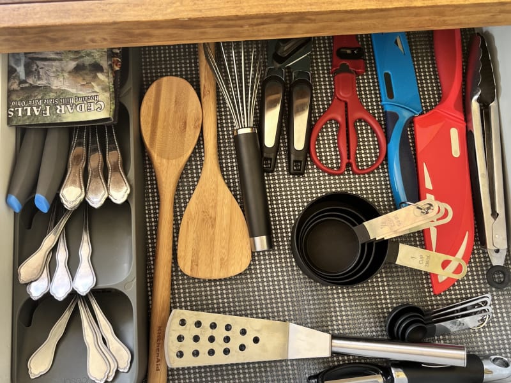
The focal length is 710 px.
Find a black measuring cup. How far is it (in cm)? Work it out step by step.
Position in the image: (351, 246)
Opposite edges: (292, 229), (465, 271)
Apparent span = √((465 - 292)² + (271 - 229)²) = 178 px
Real span ≈ 17.2 cm
Depth = focal length × real span / apparent span = 710 × 17.2 / 178 = 68.6 cm
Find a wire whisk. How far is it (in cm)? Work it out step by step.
Position in the image: (245, 131)
Opposite edges: (232, 41), (262, 250)
Apparent span = √((262 - 232)² + (250 - 41)²) = 211 px
Real span ≈ 20.6 cm
Depth = focal length × real span / apparent span = 710 × 20.6 / 211 = 69.3 cm
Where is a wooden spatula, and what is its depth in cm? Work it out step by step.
Position in the image: (212, 205)
Opposite edges: (200, 44), (214, 277)
Apparent span = √((214 - 200)² + (277 - 44)²) = 233 px
Real span ≈ 22.4 cm
Depth = focal length × real span / apparent span = 710 × 22.4 / 233 = 68.3 cm
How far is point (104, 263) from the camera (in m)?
0.645
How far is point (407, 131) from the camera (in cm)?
69.9
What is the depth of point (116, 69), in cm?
65.7
